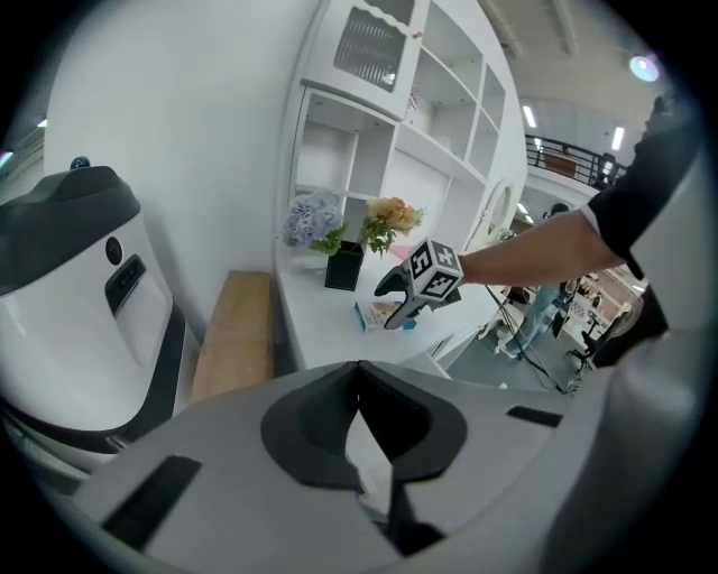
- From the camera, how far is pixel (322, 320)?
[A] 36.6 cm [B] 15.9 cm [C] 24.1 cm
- A
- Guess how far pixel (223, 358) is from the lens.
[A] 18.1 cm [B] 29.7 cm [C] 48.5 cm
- B
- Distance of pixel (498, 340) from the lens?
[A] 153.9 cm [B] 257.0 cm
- A
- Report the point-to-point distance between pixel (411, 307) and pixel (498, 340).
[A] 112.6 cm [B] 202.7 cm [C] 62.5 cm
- B
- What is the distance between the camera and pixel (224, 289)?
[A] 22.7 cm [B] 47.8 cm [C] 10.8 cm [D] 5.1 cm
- B
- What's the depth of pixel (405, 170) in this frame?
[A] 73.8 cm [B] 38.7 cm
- A
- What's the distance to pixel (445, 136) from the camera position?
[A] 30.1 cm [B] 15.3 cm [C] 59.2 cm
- C
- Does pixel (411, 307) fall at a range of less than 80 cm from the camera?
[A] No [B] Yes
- B
